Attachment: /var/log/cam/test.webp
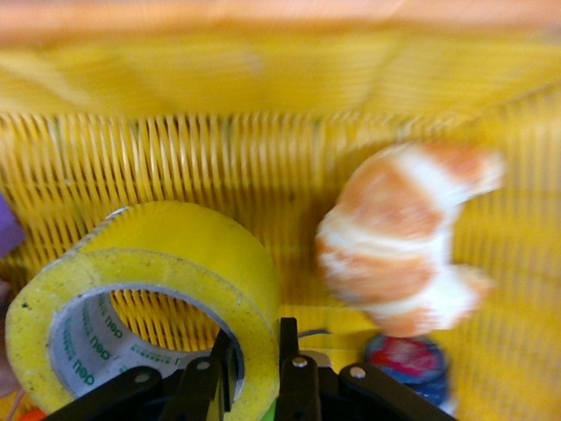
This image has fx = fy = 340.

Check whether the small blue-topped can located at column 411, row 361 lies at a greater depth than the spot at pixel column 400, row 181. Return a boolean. True
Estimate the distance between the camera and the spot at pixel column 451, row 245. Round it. It's about 18 centimetres away.
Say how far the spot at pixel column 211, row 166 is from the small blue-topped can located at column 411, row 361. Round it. I'd say 15 centimetres.
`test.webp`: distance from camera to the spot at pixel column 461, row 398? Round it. The spot at pixel column 461, row 398 sits about 21 centimetres away.
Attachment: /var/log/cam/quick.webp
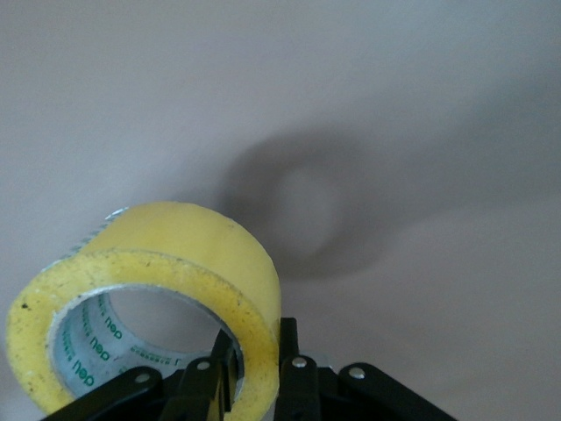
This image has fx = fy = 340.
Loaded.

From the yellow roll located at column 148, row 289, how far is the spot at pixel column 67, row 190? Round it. About 20 centimetres apart.
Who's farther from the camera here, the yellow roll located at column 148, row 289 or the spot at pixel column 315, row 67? That's the spot at pixel column 315, row 67.
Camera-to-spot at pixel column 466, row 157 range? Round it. That's 22 centimetres.
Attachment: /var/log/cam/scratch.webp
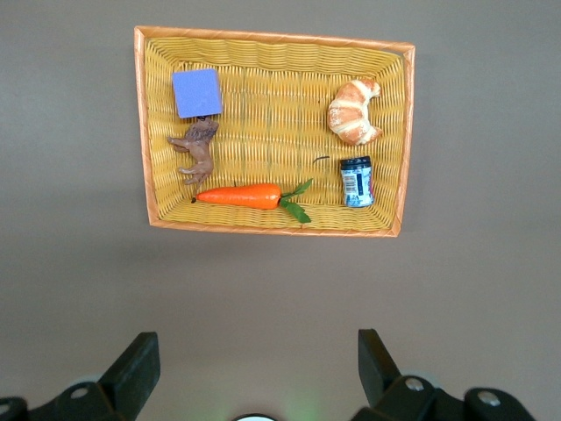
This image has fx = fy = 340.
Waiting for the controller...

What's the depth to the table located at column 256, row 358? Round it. Around 64 centimetres.
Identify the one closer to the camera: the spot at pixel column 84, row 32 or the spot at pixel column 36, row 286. the spot at pixel column 84, row 32
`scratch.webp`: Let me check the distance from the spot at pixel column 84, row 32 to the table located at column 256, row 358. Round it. ~62 centimetres
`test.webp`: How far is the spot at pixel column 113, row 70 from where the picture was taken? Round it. The spot at pixel column 113, row 70 sits about 11 centimetres away.
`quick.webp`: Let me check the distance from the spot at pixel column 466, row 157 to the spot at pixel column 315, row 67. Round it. About 11 centimetres apart.
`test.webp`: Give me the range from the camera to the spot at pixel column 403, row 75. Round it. Roughly 12 centimetres from the viewpoint.
